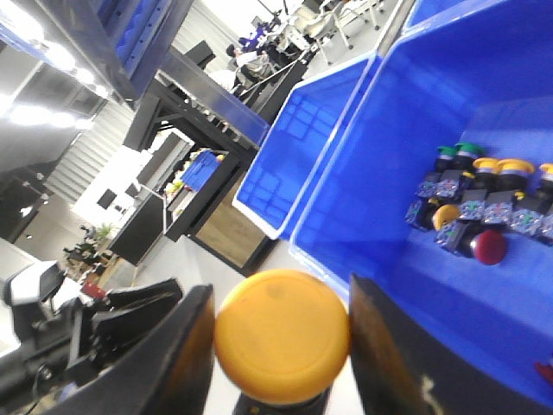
At which pixel can you see a yellow button, and how far away, in metres? Answer unknown if you can't see it. -> (x=282, y=335), 0.104 m
Find a blue crate and give the pixel. Answer unknown if you can't see it. -> (x=362, y=215)
How far into the scene is point (x=452, y=24), counting from the camera? -> About 0.487 m
depth check: point (x=313, y=176) beyond point (x=291, y=148)? Return a boolean. -> False
